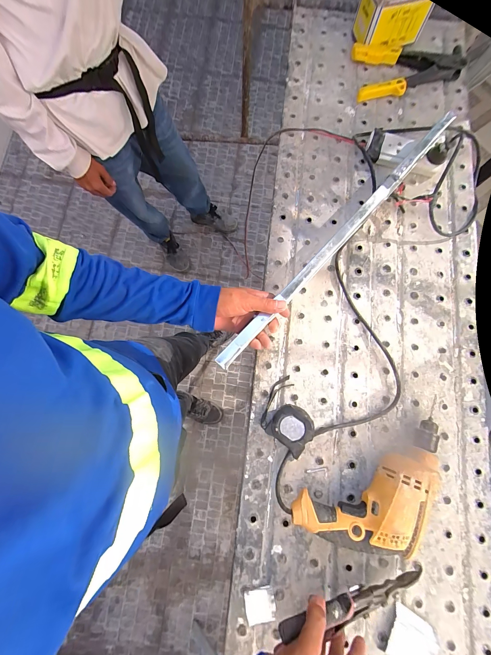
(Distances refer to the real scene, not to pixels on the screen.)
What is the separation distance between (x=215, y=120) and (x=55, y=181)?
3.705 ft

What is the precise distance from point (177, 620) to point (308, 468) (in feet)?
4.474

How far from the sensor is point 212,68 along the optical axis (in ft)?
6.346

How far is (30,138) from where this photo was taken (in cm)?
59.2

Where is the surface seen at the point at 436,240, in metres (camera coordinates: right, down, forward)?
(0.384, -0.174, 0.530)

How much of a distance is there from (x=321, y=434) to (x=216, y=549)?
114.0 centimetres

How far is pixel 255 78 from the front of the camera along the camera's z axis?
6.577 ft

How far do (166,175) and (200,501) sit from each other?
1413 mm

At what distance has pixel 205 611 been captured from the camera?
1.168 meters

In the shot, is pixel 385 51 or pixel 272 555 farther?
pixel 385 51

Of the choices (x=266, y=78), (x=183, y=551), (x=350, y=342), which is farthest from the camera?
(x=266, y=78)

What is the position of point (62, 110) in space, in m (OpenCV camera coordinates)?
(-0.410, -0.485, 0.590)

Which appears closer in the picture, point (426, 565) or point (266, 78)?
point (426, 565)

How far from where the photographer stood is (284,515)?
16.92 inches

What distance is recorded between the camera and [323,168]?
1.836 ft

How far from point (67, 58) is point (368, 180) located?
2.116ft

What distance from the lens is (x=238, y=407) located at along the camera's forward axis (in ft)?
4.379

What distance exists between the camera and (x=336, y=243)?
436mm

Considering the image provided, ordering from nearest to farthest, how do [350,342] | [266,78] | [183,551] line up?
[350,342]
[183,551]
[266,78]

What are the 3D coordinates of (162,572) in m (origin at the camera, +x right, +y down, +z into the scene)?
(-0.370, 1.091, 1.173)

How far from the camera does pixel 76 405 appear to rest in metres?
0.222

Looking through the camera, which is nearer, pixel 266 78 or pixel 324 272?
pixel 324 272

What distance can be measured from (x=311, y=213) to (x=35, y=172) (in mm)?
1931
